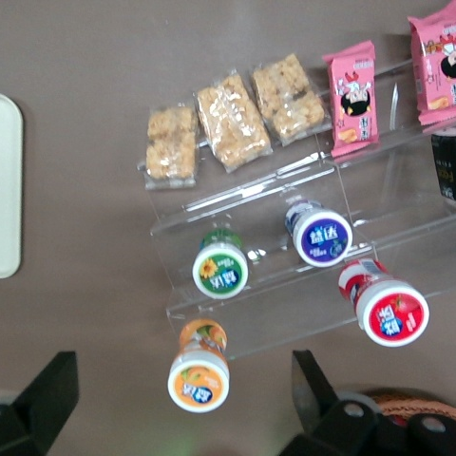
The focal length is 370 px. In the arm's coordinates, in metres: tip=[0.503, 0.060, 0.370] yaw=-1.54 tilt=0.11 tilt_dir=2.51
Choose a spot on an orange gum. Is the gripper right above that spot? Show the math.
Orange gum: pixel (199, 372)
Where the gripper would land: (222, 209)
Offset right in the picture ≈ -0.014 m
Offset up in the picture ≈ -0.107 m
Picture right, in the arm's axes = (cos(yaw), sin(yaw)) = (cos(-1.54), sin(-1.54)) = (0.031, -1.000)
Picture up, in the arm's axes = (-sin(yaw), cos(yaw)) = (1.000, 0.031)
Move = offset right × picture right + offset up × picture up = -0.014 × (0.031, -1.000) + (-0.107) × (1.000, 0.031) = (-0.107, 0.011) m
Target = tip + move = (0.503, 0.060) + (-0.107, 0.011) = (0.396, 0.071) m
Distance to move = √((-0.107)² + 0.011²) = 0.108 m
Lined up (within 0.02 m)? 0.108 ≥ 0.02, so no
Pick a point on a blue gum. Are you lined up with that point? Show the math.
Blue gum: pixel (322, 235)
Where the gripper would land: (222, 209)
Offset right in the picture ≈ 0.102 m
Offset up in the picture ≈ 0.001 m
Picture right, in the arm's axes = (cos(yaw), sin(yaw)) = (cos(-1.54), sin(-1.54)) = (0.031, -1.000)
Picture up, in the arm's axes = (-sin(yaw), cos(yaw)) = (1.000, 0.031)
Move = offset right × picture right + offset up × picture up = 0.102 × (0.031, -1.000) + 0.001 × (1.000, 0.031) = (0.004, -0.102) m
Target = tip + move = (0.503, 0.060) + (0.004, -0.102) = (0.507, -0.042) m
Distance to move = √(0.004² + (-0.102)²) = 0.102 m
Lined up (within 0.02 m)? 0.102 ≥ 0.02, so no
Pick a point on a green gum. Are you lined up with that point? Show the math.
Green gum: pixel (220, 265)
Where the gripper would land: (222, 209)
Offset right in the picture ≈ 0.004 m
Offset up in the picture ≈ -0.028 m
Picture right, in the arm's axes = (cos(yaw), sin(yaw)) = (cos(-1.54), sin(-1.54)) = (0.031, -1.000)
Picture up, in the arm's axes = (-sin(yaw), cos(yaw)) = (1.000, 0.031)
Move = offset right × picture right + offset up × picture up = 0.004 × (0.031, -1.000) + (-0.028) × (1.000, 0.031) = (-0.028, -0.005) m
Target = tip + move = (0.503, 0.060) + (-0.028, -0.005) = (0.475, 0.055) m
Distance to move = √((-0.028)² + (-0.005)²) = 0.028 m
Lined up (within 0.02 m)? 0.028 ≥ 0.02, so no
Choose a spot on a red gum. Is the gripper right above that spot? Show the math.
Red gum: pixel (387, 305)
Where the gripper would land: (222, 209)
Offset right in the picture ≈ 0.145 m
Offset up in the picture ≈ -0.045 m
Picture right, in the arm's axes = (cos(yaw), sin(yaw)) = (cos(-1.54), sin(-1.54)) = (0.031, -1.000)
Picture up, in the arm's axes = (-sin(yaw), cos(yaw)) = (1.000, 0.031)
Move = offset right × picture right + offset up × picture up = 0.145 × (0.031, -1.000) + (-0.045) × (1.000, 0.031) = (-0.041, -0.146) m
Target = tip + move = (0.503, 0.060) + (-0.041, -0.146) = (0.462, -0.086) m
Distance to move = √((-0.041)² + (-0.146)²) = 0.152 m
Lined up (within 0.02 m)? 0.152 ≥ 0.02, so no
